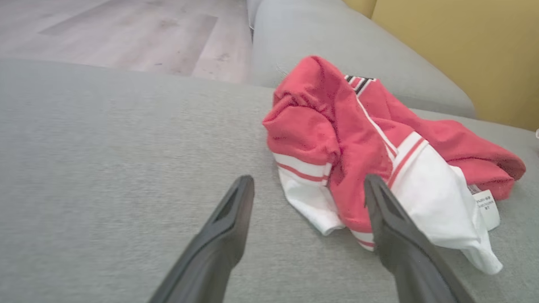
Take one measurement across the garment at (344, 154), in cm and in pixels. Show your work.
Actual size ≈ 18.5 cm
Edges: (263, 124), (476, 204)
Size in the image = sqrt((476 - 263)^2 + (204 - 124)^2) = 228 px
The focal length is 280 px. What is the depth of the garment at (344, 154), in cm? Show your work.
Depth = focal length * actual size / size in the image = 280 * 18.5 / 228 = 22.7 cm
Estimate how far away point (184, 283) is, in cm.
6.3
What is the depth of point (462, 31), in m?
0.855
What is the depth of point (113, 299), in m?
0.143
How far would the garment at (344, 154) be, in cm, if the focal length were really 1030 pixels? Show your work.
Depth = focal length * actual size / size in the image = 1030 * 18.5 / 228 = 83.6 cm
